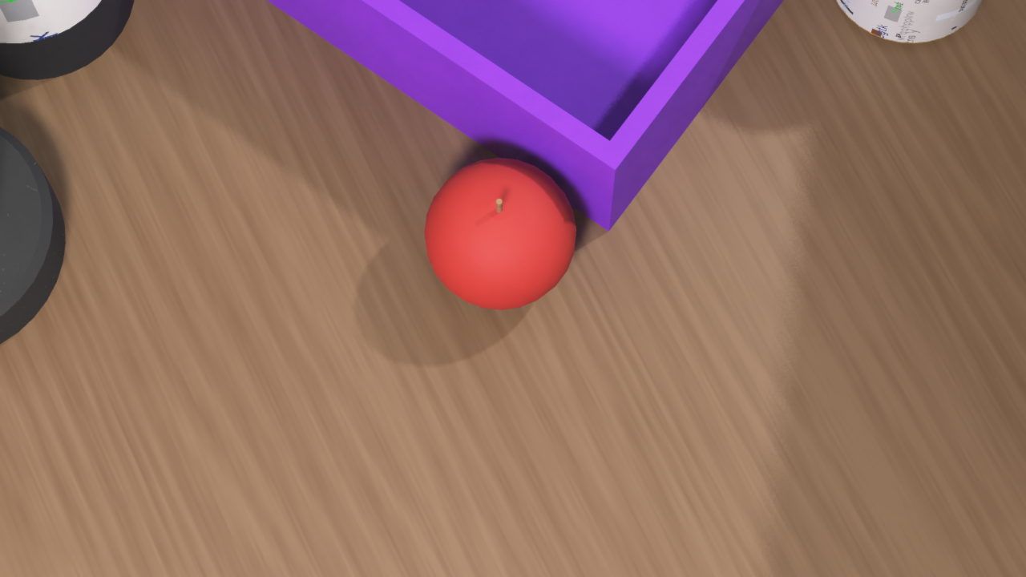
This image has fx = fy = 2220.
Find the distance between point (825, 470) and the camera. I need it in centimeters. Format: JSON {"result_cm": 94.6}
Any idea how far point (18, 297) is from point (621, 316)? I need it in centimeters. Format: JSON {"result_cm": 25.8}
Please tell me the depth of point (539, 11) as seen from the camera. I need it in centimeters. Format: JSON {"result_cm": 101.0}
